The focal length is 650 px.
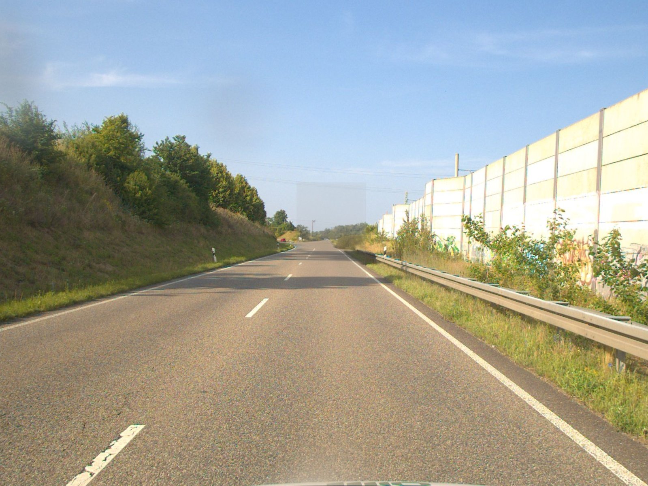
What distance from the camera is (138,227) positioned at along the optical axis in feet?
127

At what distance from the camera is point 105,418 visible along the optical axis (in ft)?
18.4

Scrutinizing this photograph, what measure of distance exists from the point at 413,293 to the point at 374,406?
13.2 meters

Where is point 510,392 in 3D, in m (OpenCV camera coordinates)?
(1.93, 1.47, 6.70)

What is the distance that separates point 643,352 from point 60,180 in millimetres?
32721

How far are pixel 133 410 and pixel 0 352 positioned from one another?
12.5 feet

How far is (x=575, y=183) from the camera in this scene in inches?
1048

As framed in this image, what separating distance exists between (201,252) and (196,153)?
74.5 feet

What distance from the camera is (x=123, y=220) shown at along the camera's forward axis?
3614 centimetres

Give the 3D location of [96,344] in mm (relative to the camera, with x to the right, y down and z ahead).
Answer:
(-3268, 1382, 9506)

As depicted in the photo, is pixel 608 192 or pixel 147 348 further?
pixel 608 192

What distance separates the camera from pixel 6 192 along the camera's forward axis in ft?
81.4

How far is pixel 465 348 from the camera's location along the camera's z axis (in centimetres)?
943

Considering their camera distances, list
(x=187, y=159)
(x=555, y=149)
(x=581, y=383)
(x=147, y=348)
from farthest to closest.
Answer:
(x=187, y=159) → (x=555, y=149) → (x=147, y=348) → (x=581, y=383)

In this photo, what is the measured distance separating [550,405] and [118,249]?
27.4 m

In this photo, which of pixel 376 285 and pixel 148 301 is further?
pixel 376 285

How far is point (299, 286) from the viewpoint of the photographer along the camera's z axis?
2165 centimetres

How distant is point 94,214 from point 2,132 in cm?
542

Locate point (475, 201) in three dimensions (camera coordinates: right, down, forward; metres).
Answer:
(10.98, -2.83, 47.01)

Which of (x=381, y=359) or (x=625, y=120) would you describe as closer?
(x=381, y=359)

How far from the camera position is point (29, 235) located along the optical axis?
23465 mm

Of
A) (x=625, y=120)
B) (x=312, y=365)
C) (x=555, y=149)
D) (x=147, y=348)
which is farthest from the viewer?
(x=555, y=149)

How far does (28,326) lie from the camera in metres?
11.3
